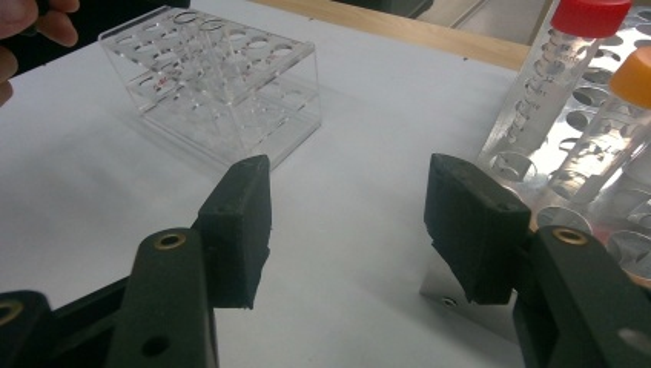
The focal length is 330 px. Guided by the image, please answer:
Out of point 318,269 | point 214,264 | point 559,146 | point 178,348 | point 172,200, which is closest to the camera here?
point 178,348

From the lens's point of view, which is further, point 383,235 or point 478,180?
point 383,235

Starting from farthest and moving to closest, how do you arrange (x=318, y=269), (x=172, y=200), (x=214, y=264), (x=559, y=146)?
1. (x=172, y=200)
2. (x=318, y=269)
3. (x=559, y=146)
4. (x=214, y=264)

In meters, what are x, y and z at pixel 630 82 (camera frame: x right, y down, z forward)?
(0.094, -0.031, 0.102)

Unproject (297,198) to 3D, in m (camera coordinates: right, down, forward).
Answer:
(-0.020, 0.010, 0.236)

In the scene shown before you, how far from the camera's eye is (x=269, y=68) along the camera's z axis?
217mm

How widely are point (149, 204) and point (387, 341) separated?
0.606 ft

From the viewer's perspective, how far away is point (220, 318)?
183mm

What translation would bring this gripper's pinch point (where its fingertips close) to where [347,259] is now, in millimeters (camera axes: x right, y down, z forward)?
(5, 40, 90)

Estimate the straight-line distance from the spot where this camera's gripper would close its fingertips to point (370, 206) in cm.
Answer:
11.8

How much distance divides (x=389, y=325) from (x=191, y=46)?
9.16 inches

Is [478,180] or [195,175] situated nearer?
[478,180]

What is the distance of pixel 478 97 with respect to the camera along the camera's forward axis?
300 mm

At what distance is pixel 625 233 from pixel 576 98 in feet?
0.281

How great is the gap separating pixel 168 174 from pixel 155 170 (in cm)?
1.2

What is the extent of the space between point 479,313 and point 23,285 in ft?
0.865

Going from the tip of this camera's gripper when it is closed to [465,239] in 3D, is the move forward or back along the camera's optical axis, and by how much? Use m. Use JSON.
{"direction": "back", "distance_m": 0.030}

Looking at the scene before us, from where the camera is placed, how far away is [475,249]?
0.260 ft

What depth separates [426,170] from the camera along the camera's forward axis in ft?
0.808

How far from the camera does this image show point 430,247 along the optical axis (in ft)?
0.673

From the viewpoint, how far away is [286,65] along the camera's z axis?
220 mm

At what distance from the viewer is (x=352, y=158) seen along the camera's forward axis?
0.849ft

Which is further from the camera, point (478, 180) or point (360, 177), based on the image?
point (360, 177)

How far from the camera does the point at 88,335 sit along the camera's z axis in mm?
60

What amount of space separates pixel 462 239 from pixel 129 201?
23.7cm

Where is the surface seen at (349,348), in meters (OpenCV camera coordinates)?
(0.012, 0.085, 0.170)

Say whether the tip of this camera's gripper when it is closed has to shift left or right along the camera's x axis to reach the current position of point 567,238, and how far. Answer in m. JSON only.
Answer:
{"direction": "right", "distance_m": 0.042}
